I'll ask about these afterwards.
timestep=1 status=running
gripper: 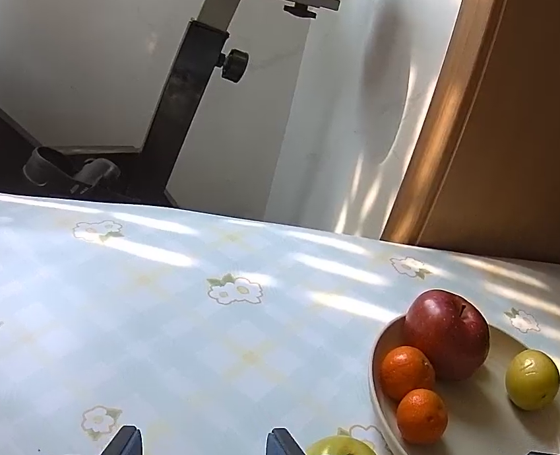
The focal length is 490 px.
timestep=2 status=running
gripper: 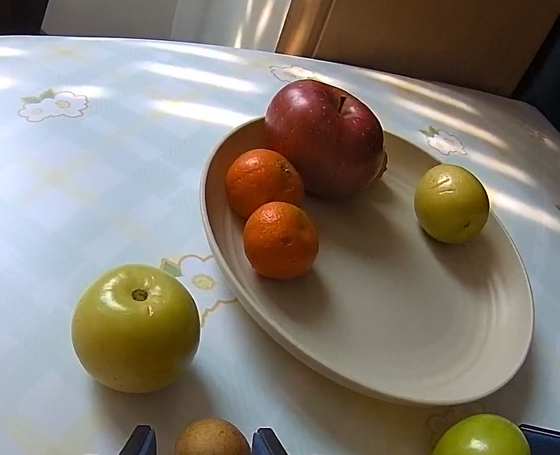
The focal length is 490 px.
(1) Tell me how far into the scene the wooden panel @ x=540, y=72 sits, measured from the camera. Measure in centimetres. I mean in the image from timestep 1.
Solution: 48.9 centimeters
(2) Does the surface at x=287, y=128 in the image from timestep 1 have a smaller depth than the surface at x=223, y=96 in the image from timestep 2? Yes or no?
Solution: No
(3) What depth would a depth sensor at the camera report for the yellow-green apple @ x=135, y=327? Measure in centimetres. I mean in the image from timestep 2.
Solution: 15.5 centimeters
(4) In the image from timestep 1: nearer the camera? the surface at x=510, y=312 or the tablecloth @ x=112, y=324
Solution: The tablecloth @ x=112, y=324
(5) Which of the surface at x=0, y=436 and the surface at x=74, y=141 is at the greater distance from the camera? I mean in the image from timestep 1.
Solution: The surface at x=74, y=141
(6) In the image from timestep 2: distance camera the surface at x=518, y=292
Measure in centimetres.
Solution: 26.7 centimeters
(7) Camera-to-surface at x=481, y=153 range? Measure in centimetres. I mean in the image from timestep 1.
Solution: 53.6 centimeters
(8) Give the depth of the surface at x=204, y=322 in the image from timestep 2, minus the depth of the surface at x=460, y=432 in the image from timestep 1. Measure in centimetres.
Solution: -10.2 centimeters
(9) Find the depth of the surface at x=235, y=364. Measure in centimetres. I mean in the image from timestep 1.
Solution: 32.0 centimeters
